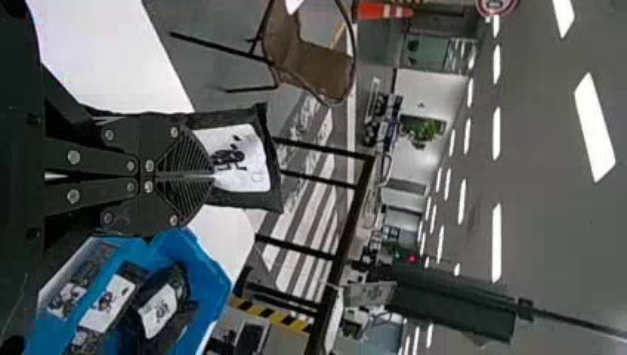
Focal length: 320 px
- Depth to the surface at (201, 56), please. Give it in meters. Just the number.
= 1.72
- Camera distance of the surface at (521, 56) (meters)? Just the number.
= 5.64
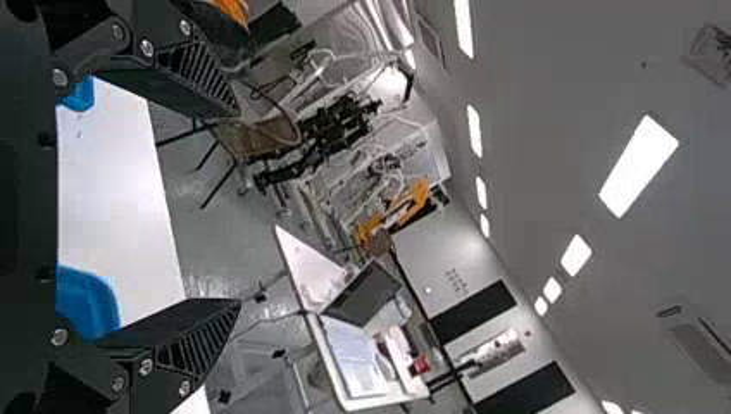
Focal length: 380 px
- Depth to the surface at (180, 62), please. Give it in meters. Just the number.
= 0.14
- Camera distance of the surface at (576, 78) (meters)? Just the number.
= 2.90
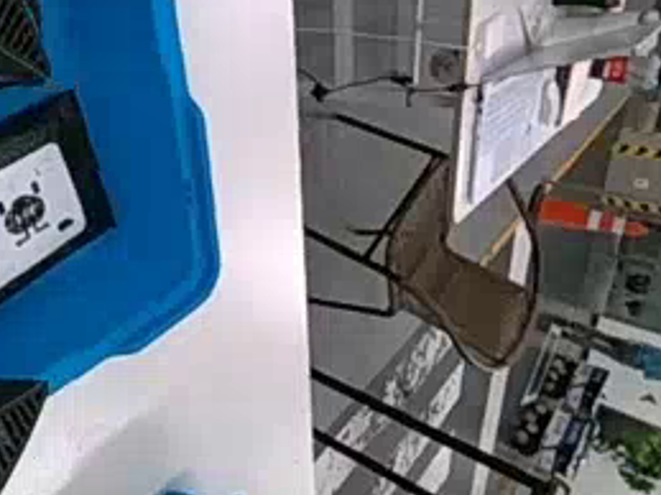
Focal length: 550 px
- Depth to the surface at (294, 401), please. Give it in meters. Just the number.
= 0.64
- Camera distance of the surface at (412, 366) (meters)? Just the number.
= 3.43
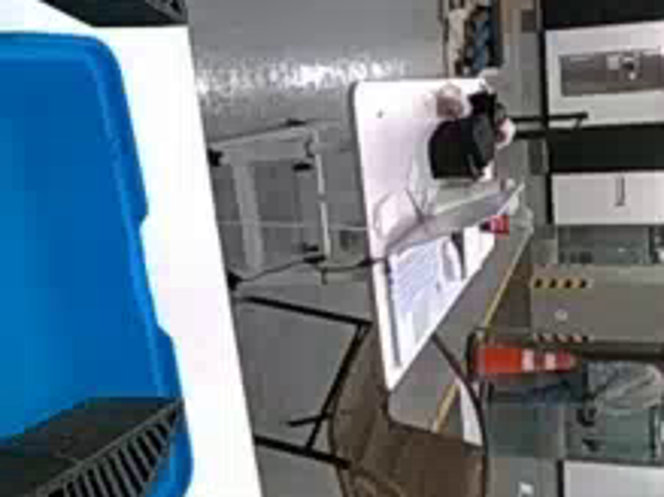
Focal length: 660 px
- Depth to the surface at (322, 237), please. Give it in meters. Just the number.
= 2.54
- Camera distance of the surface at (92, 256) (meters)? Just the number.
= 0.46
